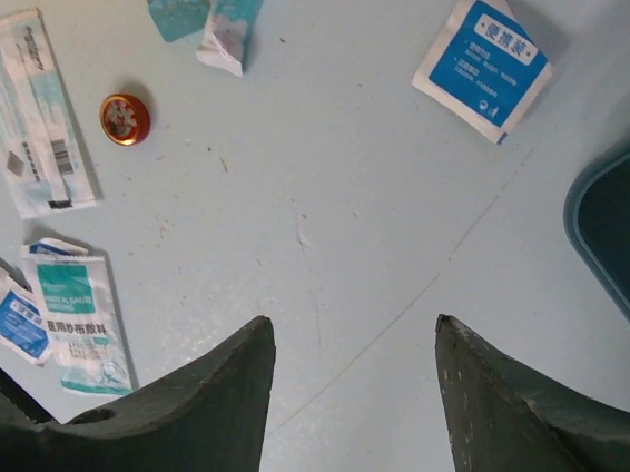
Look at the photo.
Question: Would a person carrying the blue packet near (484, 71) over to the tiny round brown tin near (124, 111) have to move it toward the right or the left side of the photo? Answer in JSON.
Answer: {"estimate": "left"}

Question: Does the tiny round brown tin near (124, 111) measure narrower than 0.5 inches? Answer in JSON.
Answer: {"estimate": false}

